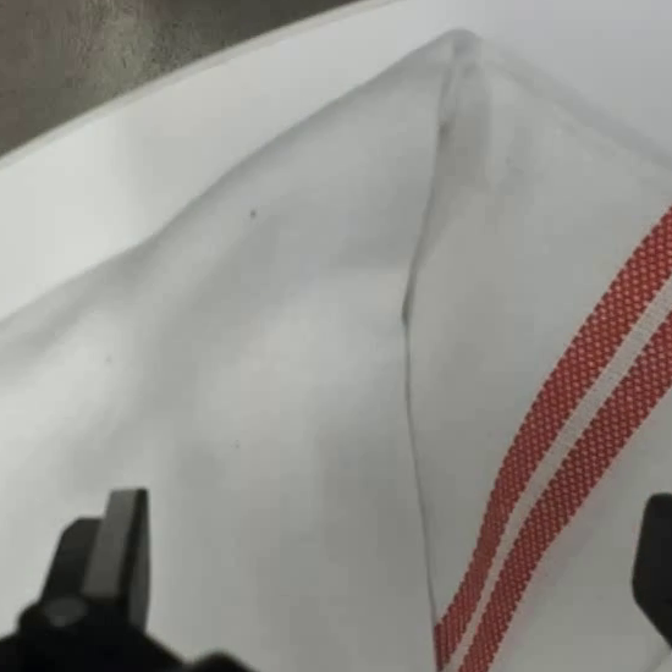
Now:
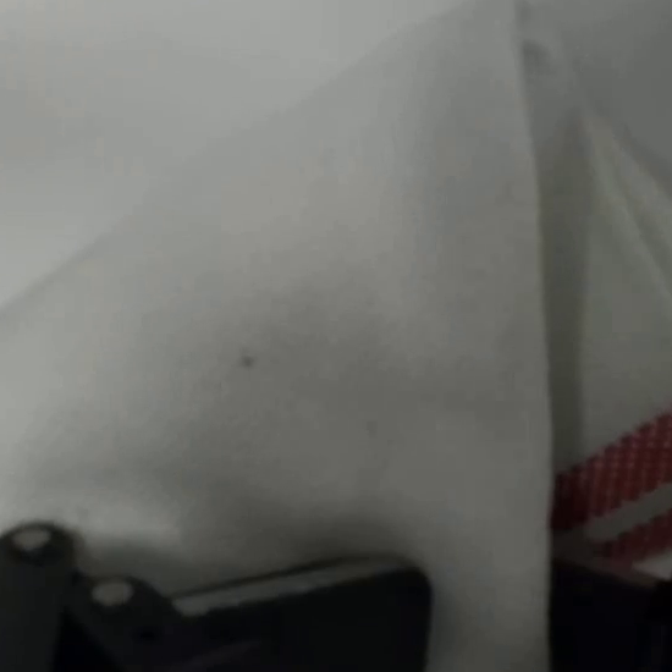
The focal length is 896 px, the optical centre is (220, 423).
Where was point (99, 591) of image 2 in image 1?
on the gripper
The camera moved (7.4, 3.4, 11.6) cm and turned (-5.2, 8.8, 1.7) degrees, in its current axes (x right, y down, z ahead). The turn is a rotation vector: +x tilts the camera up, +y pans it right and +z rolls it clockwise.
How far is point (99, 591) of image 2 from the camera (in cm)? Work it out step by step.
Match in image 1: it moves with the camera, so can't triangulate
Depth by eye ≈ 12.1 cm
